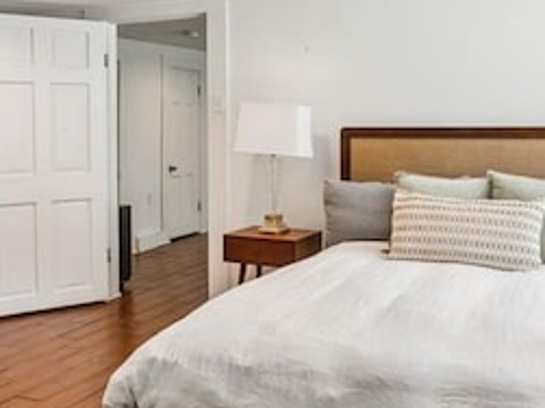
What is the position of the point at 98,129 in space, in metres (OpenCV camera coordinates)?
(-1.30, -0.58, 5.18)

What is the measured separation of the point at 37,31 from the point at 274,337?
11.8 feet

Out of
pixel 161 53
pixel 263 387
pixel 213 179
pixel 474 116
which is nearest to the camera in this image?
pixel 263 387

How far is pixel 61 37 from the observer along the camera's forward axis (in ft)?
16.3

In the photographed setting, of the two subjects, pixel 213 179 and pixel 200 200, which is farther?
pixel 200 200

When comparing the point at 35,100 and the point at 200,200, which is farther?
the point at 200,200

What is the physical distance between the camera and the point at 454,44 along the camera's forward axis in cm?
400

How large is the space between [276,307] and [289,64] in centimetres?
248

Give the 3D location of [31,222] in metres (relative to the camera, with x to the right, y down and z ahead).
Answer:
(-1.71, 0.11, 4.99)

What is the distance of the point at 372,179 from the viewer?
421 centimetres

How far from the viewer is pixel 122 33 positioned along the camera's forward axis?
6.64 m

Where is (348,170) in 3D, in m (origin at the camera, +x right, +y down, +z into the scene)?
(0.49, -0.23, 4.29)

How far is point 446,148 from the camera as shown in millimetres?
3961

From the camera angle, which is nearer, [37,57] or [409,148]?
[409,148]

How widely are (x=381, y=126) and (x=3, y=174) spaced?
2.65 metres

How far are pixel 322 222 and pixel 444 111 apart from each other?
110 centimetres

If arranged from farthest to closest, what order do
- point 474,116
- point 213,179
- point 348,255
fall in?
point 213,179, point 474,116, point 348,255

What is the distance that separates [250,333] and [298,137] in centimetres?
210

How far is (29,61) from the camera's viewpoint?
4878 mm

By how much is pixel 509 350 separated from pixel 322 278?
1.02 meters

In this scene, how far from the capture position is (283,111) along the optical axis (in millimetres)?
4160

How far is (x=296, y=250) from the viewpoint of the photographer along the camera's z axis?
411 cm

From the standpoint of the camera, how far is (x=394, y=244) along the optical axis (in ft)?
10.8
